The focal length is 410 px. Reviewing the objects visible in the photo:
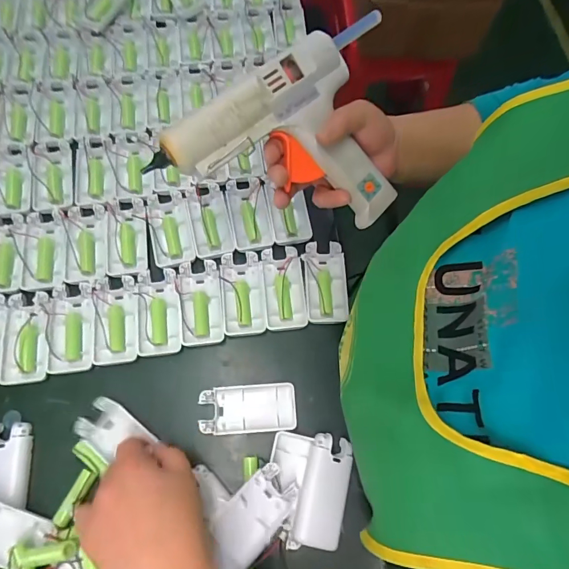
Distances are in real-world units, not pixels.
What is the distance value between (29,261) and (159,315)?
0.159 metres

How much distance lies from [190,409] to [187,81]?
43.5 centimetres

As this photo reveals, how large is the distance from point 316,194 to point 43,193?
327mm

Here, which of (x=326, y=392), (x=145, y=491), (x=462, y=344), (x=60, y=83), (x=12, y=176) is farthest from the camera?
(x=60, y=83)

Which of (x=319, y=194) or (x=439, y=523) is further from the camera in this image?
(x=319, y=194)

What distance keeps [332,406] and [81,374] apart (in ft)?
0.852

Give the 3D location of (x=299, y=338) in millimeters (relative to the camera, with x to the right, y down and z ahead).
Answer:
(16, 59, 447)

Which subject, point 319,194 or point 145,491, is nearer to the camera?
point 145,491

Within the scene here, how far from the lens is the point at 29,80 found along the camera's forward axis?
21.35 inches

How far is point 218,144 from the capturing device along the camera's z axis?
0.331 meters

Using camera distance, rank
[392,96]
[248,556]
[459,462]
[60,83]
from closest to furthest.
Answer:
1. [459,462]
2. [248,556]
3. [60,83]
4. [392,96]

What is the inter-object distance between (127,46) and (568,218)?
603 millimetres

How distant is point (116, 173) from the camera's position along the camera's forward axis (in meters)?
0.504

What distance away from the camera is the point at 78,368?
1.366ft

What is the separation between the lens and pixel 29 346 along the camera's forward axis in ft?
1.364

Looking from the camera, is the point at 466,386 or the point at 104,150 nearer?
the point at 466,386

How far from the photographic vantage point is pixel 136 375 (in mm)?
426

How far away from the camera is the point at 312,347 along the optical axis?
1.462 ft

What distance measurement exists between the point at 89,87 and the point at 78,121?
7.1 cm

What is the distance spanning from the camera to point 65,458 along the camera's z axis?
0.400 meters

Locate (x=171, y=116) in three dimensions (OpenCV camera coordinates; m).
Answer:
(-0.149, -0.221, 0.539)

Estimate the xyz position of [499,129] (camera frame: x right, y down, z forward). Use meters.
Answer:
(0.149, -0.108, 0.286)

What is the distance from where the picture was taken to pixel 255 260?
0.465 m
